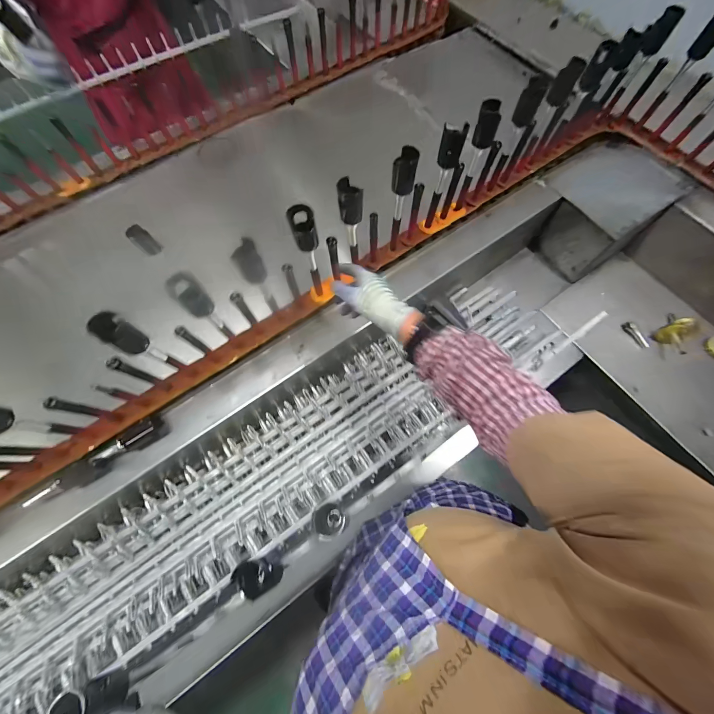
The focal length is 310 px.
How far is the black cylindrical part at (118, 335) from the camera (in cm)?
43.8
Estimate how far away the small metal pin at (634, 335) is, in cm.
88.2
